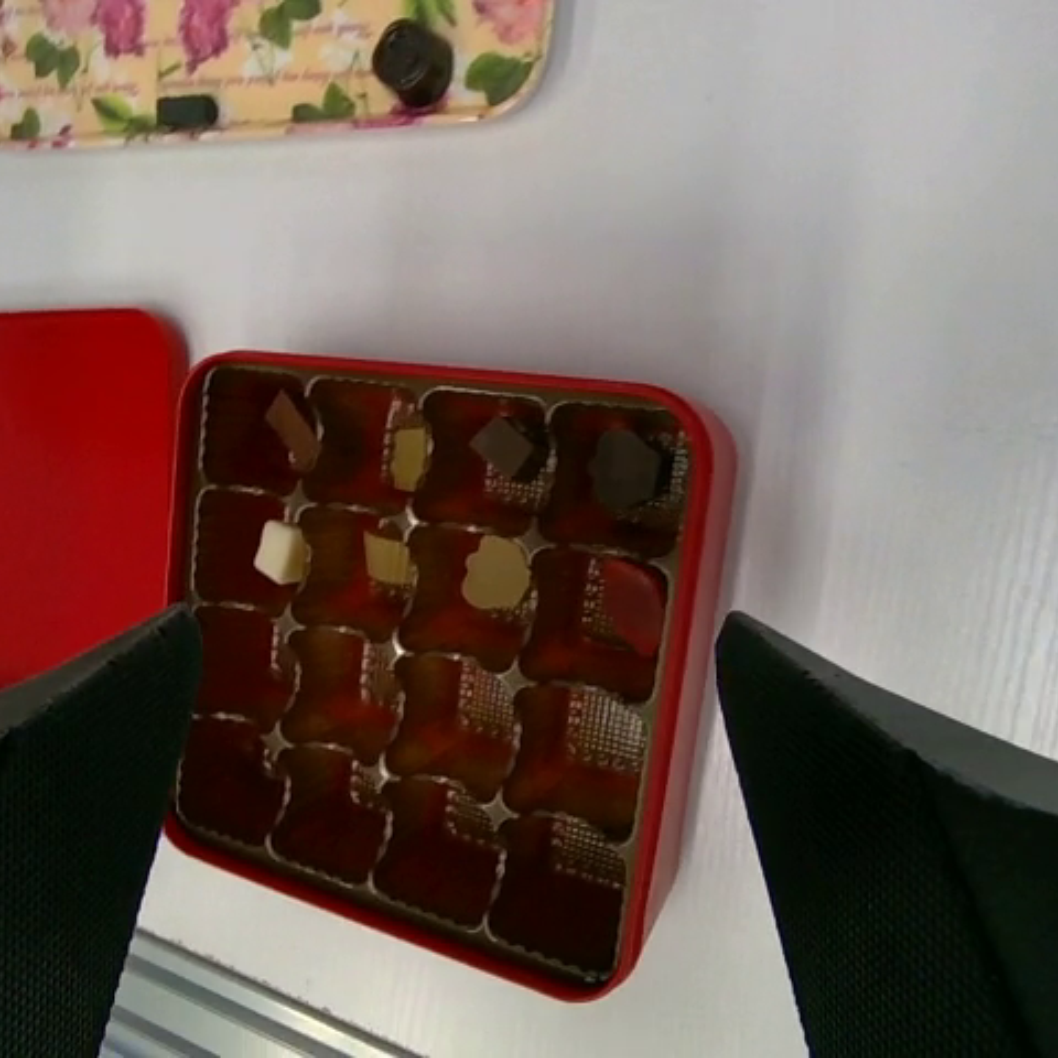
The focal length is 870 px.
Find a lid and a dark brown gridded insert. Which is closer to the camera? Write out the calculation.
Lid: pixel (34, 424), depth: about 41.2 cm
Dark brown gridded insert: pixel (435, 759), depth: about 29.6 cm
Depths: 29.6 < 41.2
Closer to the camera: dark brown gridded insert
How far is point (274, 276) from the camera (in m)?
0.35
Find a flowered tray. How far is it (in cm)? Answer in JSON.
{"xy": [49, 71], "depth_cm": 38.9}
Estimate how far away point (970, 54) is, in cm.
24.7
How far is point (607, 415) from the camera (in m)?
0.26
